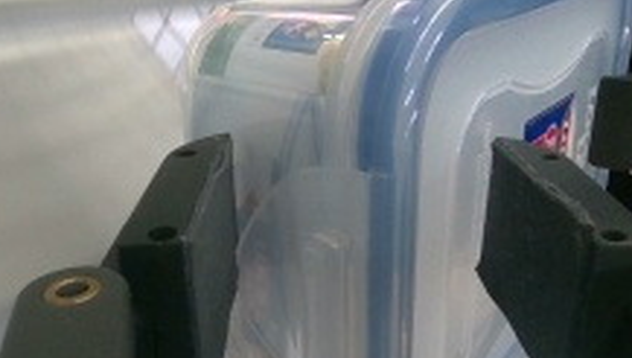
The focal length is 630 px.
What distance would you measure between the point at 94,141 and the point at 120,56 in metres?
0.08

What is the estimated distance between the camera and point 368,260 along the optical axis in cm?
10.5

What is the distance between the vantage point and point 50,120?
0.37 metres

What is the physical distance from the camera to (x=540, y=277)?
0.285ft

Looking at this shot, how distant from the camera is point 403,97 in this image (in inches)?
3.81

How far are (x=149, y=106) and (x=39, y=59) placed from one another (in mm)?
72

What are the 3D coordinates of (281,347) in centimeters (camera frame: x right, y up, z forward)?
(-0.7, -3.4, 12.6)

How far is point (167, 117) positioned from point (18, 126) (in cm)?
9.8

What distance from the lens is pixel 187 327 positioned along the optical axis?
0.08m

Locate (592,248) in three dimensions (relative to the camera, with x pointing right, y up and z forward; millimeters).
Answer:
(33, -8, 75)

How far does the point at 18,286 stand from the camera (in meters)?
0.30

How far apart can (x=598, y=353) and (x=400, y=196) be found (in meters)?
0.04

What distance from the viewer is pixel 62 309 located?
0.07 m

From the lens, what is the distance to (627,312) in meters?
0.07

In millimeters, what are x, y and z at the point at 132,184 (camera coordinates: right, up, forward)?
(-109, -4, 379)

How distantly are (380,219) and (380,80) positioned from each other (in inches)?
0.87

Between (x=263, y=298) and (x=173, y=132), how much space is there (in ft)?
1.03

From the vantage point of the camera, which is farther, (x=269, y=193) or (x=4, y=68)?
(x=4, y=68)

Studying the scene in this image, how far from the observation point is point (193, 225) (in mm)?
81
